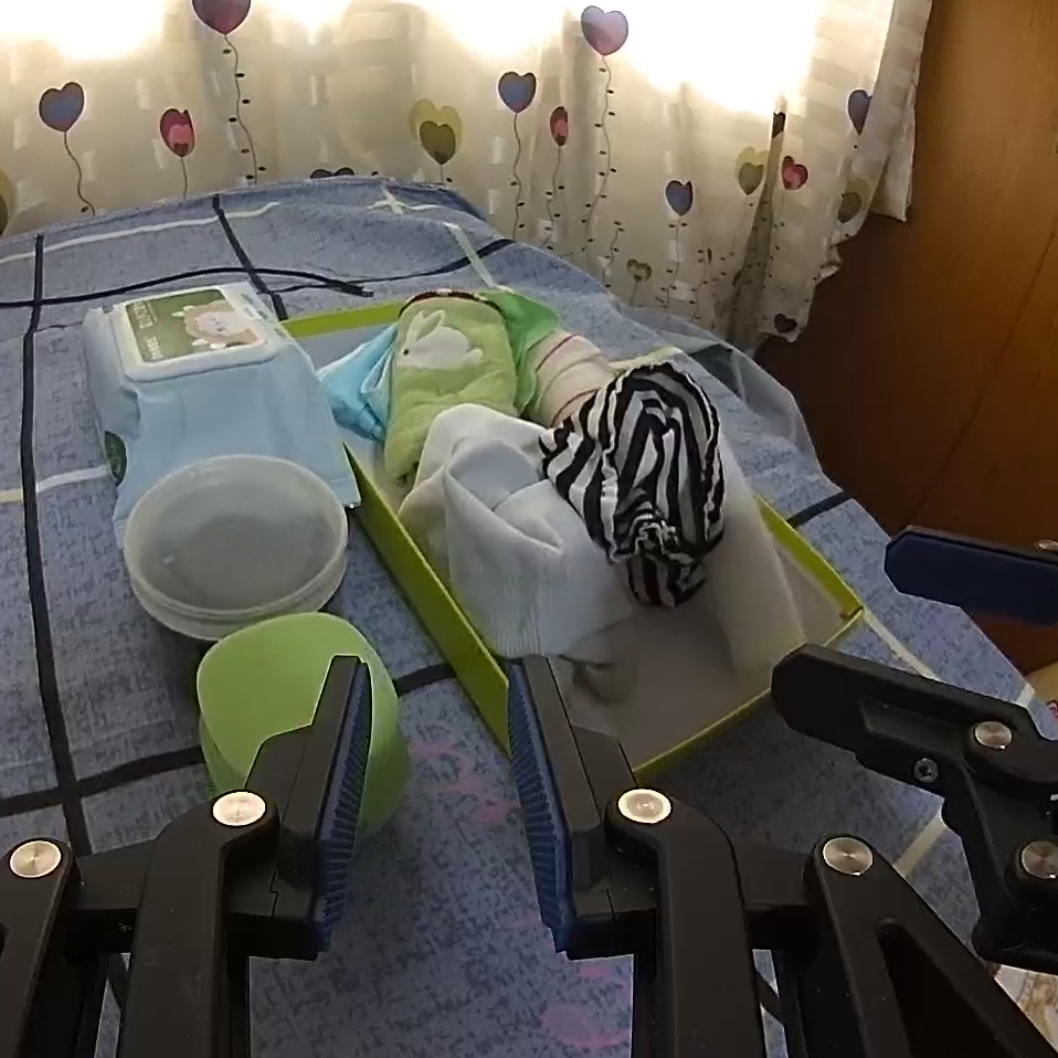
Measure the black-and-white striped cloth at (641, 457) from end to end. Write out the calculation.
Real size ≈ 7.0 cm
Opposite edges: (594, 394), (711, 549)
Size in pixels = √((711 − 594)² + (549 − 394)²) = 194 px
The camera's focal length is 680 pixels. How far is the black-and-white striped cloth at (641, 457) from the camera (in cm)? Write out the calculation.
Distance = focal length × real size ÷ size in pixels = 680 × 7.0 ÷ 194 = 24.5 cm
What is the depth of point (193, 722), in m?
0.209
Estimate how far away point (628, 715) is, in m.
0.227
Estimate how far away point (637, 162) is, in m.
0.755
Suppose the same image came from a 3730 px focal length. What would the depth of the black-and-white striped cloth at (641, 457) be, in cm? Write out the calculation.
Distance = focal length × real size ÷ size in pixels = 3730 × 7.0 ÷ 194 = 134.6 cm
